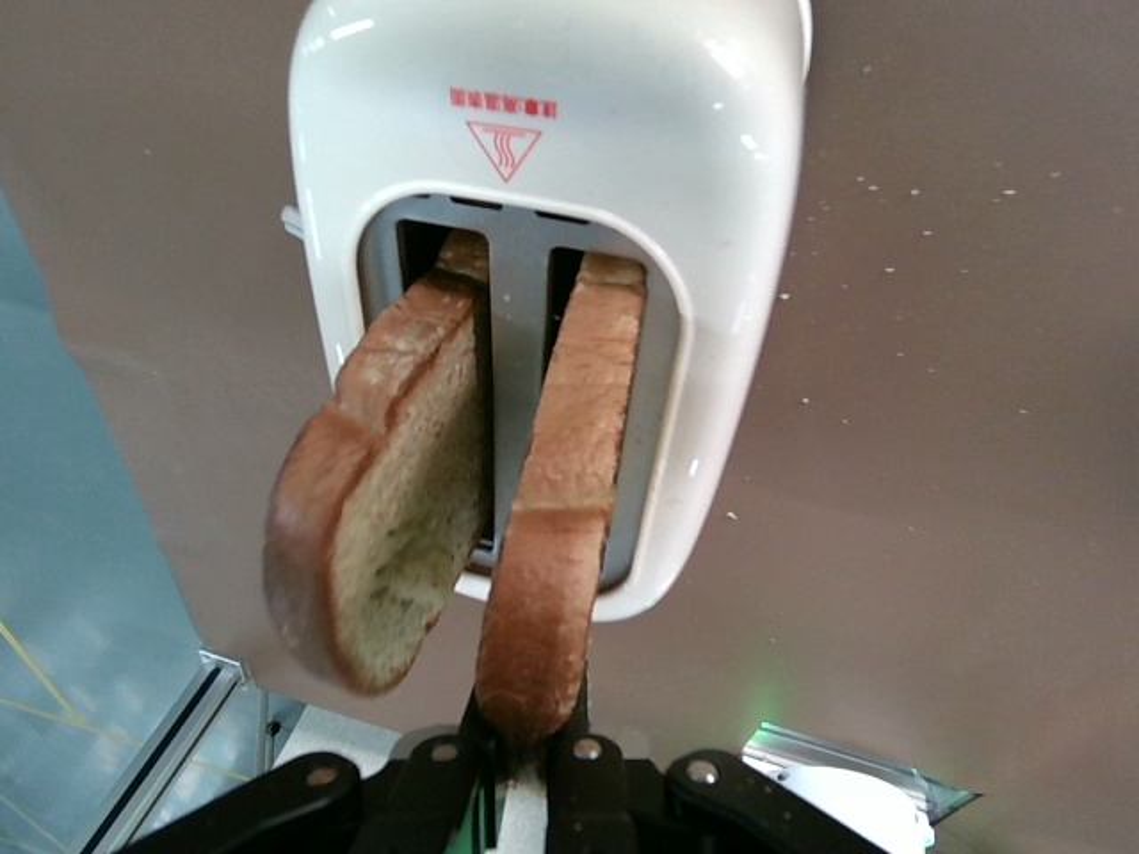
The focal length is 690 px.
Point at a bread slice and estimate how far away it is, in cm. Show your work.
Pixel: (381, 493)
Edge pixels: (303, 660), (484, 289)
Size in the image = √((484 - 303)² + (660 - 289)²) = 413 px
True size ≈ 10.8 cm
Depth = focal length · true size / size in the image = 690 · 10.8 / 413 = 18.0 cm
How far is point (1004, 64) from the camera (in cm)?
25.6
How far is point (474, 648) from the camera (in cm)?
63.0
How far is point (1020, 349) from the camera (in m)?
0.325
